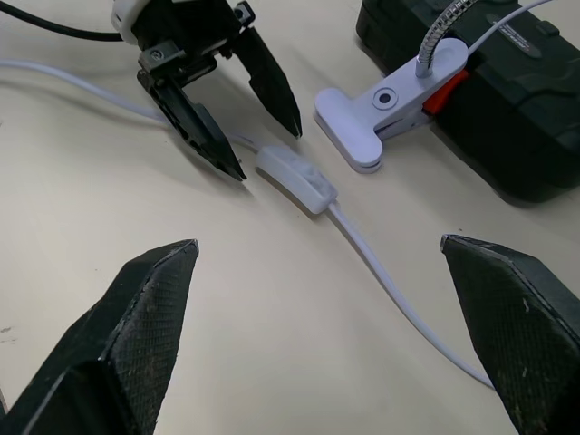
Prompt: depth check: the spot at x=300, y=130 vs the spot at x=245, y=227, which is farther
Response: the spot at x=300, y=130

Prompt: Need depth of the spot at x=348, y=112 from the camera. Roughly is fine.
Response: approximately 277 millimetres

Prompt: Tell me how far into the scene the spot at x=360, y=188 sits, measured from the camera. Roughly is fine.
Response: approximately 267 millimetres

